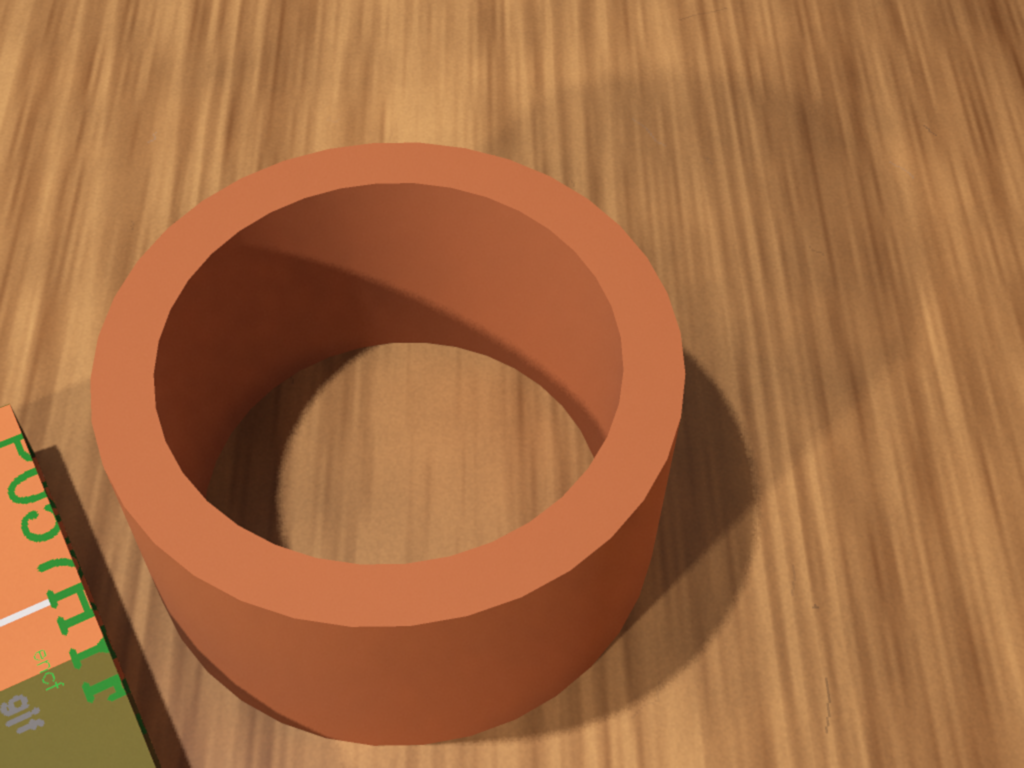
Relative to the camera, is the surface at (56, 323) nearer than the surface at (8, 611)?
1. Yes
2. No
2.

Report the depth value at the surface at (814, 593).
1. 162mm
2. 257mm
2.

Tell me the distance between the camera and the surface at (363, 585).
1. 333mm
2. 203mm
2.

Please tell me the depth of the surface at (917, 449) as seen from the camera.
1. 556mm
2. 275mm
2.

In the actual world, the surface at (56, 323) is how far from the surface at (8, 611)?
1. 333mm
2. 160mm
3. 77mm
3.

